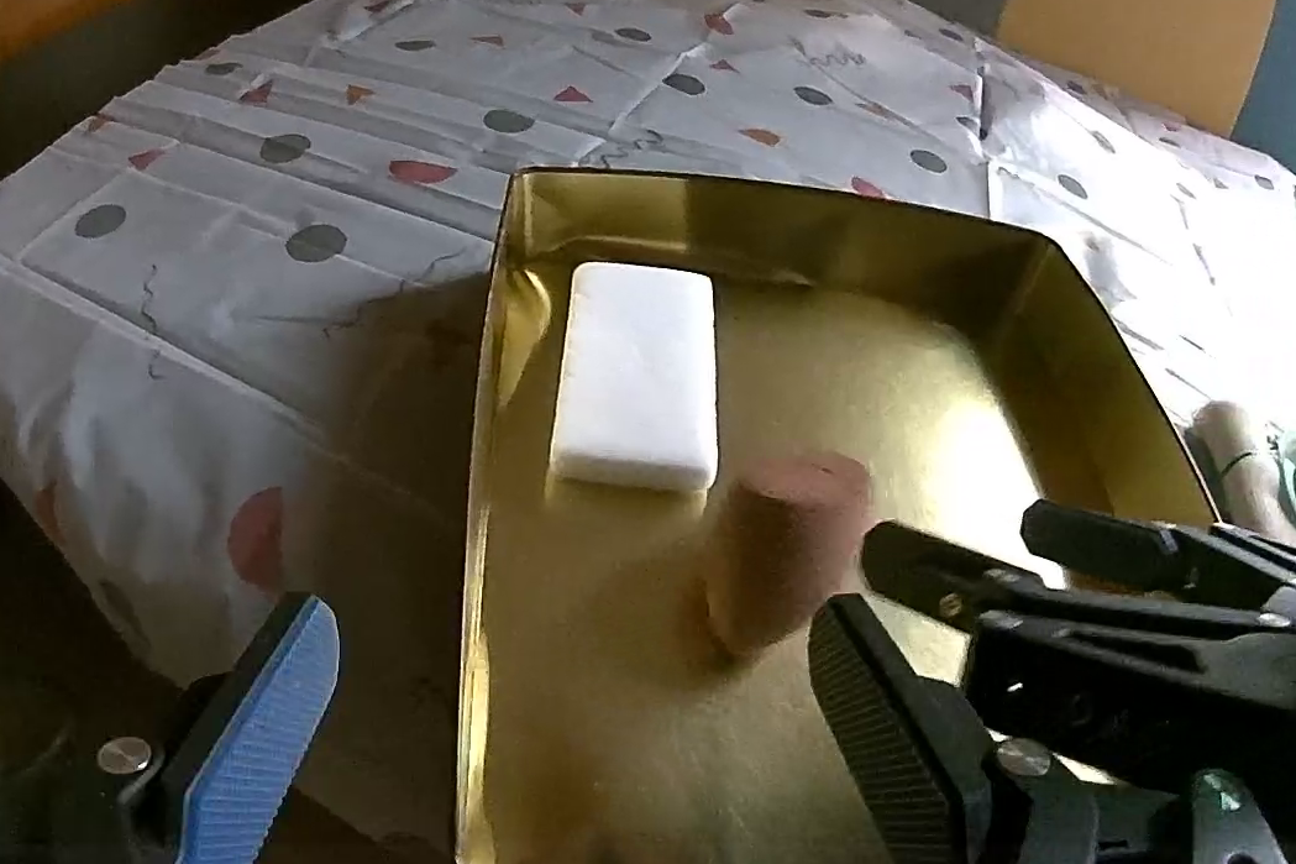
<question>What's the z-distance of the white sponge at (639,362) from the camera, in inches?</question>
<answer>11.1</answer>
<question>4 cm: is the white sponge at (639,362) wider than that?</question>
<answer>Yes.</answer>
